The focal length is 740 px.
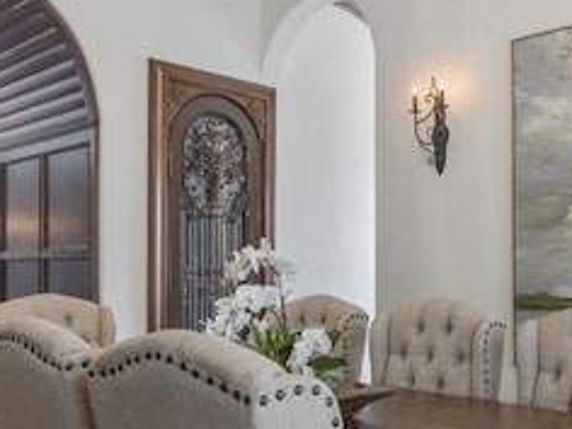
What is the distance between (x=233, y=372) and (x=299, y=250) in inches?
171

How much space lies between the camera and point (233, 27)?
5.12 meters

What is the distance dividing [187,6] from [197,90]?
525 millimetres

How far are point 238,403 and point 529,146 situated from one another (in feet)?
9.40

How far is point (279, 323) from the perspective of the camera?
200 cm

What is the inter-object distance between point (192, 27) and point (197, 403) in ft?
13.6

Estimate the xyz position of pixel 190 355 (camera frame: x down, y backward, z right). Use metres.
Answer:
(0.20, -1.08, -0.13)

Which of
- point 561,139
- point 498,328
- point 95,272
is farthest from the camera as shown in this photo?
point 95,272

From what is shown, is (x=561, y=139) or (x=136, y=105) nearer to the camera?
(x=561, y=139)

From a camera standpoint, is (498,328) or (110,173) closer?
(498,328)

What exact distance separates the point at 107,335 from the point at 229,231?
1729 mm

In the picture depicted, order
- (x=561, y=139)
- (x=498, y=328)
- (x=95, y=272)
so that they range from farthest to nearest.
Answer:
(x=95, y=272) > (x=561, y=139) > (x=498, y=328)

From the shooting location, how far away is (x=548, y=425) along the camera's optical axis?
186 cm

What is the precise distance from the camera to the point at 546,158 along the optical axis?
11.2ft

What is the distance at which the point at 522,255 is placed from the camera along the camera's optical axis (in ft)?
11.4

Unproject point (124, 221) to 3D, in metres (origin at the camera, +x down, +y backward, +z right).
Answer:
(0.06, -4.60, -0.92)

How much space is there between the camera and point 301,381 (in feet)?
3.35

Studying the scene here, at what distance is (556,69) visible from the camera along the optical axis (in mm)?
3418

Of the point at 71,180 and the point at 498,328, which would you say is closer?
the point at 498,328

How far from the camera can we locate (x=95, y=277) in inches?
177

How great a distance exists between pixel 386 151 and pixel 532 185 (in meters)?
1.08

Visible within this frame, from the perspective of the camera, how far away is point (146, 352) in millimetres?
1153

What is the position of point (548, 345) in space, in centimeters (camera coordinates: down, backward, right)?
(42, -225, 85)
